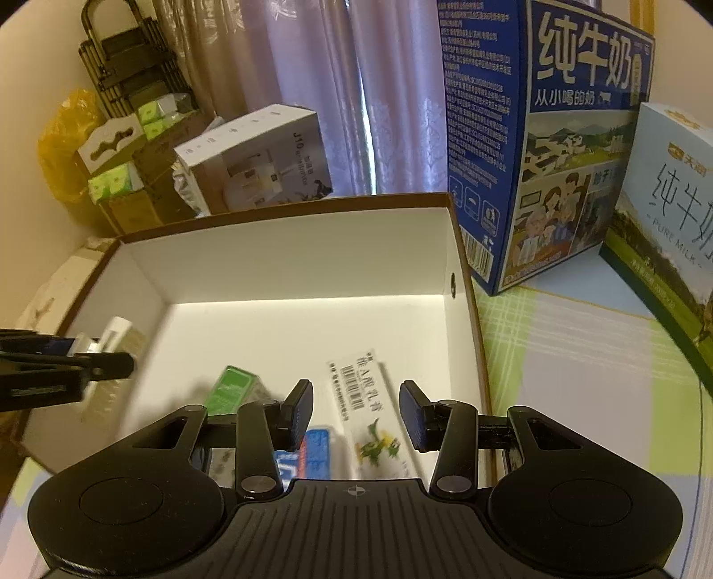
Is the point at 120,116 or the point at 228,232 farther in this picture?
the point at 120,116

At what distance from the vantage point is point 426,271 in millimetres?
296

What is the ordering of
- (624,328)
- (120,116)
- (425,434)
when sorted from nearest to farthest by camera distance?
(425,434) < (624,328) < (120,116)

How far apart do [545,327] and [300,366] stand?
0.23 meters

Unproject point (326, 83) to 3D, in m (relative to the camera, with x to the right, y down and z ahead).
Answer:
(-0.120, -0.891, 1.106)

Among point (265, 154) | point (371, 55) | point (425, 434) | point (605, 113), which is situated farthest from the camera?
point (371, 55)

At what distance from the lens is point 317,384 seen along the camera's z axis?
0.28m

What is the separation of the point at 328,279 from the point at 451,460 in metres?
0.26

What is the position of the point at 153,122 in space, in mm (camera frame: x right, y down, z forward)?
(-784, -715, 962)

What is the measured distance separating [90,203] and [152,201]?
54.1 cm

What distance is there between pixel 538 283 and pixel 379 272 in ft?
0.56

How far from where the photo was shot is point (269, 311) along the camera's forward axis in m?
0.34

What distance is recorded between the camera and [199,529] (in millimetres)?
42

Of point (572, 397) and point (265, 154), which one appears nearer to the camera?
point (572, 397)

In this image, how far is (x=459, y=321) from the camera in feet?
0.73

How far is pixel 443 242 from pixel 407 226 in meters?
0.03

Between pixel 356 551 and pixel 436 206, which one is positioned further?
pixel 436 206

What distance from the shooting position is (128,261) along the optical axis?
305 mm

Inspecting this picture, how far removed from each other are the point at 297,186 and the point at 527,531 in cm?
45.7

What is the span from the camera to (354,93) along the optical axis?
1079 millimetres

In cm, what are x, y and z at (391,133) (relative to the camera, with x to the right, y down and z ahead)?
(13.8, -68.2, 117.9)

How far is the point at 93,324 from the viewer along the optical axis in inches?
10.08

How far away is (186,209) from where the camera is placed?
1016 millimetres
